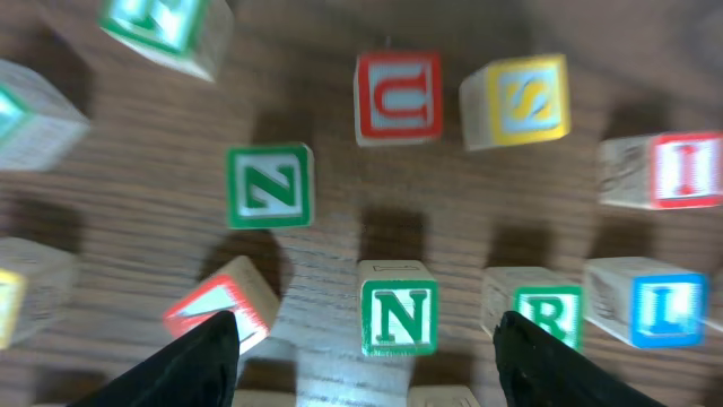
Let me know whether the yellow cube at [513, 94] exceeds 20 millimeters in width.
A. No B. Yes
B. Yes
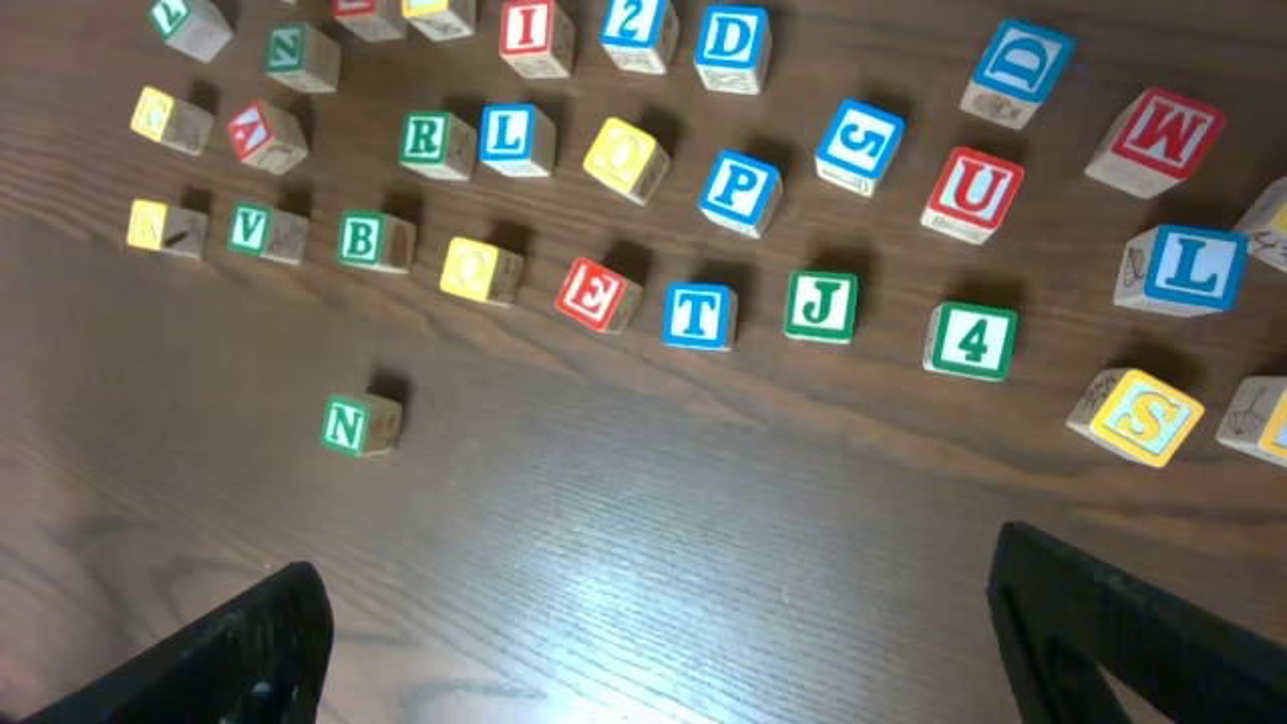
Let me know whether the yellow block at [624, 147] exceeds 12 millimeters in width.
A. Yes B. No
A. Yes
